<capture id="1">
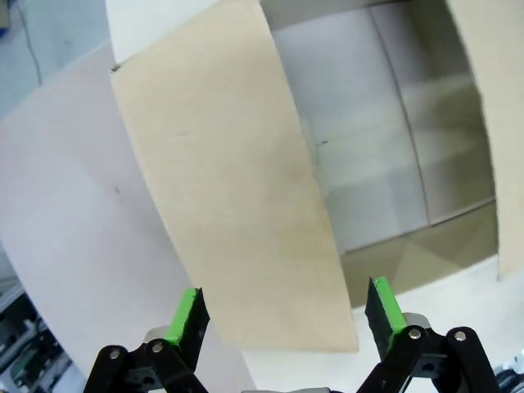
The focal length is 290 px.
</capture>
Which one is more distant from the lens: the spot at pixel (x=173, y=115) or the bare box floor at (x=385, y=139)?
the bare box floor at (x=385, y=139)
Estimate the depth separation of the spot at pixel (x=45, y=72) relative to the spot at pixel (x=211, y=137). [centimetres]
9.6 centimetres
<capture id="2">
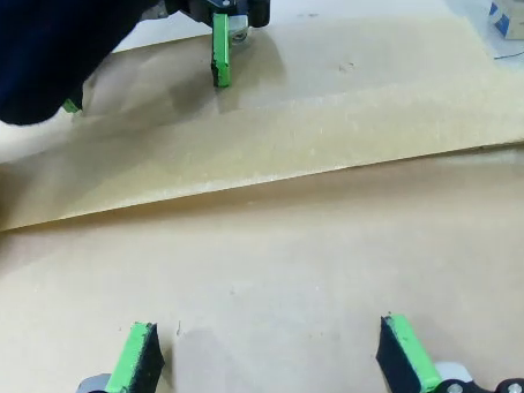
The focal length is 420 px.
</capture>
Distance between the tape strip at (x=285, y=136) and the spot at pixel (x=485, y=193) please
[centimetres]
8.6 centimetres
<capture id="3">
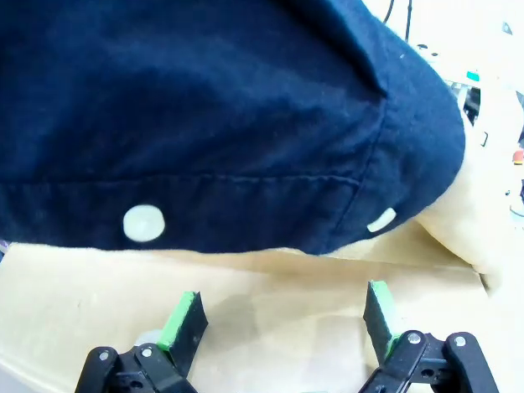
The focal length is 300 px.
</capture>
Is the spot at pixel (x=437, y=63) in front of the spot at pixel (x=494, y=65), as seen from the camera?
no
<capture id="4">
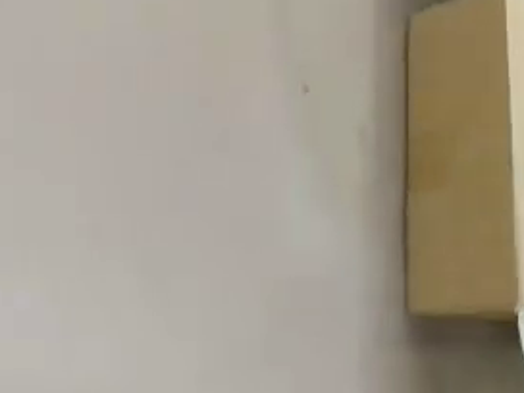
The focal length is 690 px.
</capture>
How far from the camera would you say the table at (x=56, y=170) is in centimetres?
37.6 centimetres
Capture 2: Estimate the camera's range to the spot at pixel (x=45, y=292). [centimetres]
15.9 centimetres
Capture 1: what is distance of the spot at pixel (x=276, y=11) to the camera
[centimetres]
24.3 centimetres
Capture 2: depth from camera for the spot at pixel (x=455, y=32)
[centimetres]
22.1 centimetres
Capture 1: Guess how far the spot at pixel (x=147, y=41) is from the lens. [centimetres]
17.7 centimetres
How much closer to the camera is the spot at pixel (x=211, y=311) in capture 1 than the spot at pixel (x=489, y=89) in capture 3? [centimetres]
24.6 centimetres
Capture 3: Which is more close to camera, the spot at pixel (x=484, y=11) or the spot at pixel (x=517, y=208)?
the spot at pixel (x=517, y=208)
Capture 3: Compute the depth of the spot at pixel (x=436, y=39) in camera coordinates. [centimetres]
247.3 centimetres
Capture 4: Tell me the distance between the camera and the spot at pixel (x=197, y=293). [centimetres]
41.4 centimetres
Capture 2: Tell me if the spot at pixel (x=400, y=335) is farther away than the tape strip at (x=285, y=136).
no
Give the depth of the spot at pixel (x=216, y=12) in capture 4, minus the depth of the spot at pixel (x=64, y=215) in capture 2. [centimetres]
28.3 centimetres
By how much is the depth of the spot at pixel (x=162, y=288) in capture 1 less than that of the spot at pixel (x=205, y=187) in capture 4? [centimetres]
6.7 centimetres
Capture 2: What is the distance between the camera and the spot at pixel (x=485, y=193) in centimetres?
15.5 centimetres
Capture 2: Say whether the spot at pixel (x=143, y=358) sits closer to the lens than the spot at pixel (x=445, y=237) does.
yes
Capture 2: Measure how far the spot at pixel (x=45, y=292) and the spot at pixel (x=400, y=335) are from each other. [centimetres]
14.0 centimetres
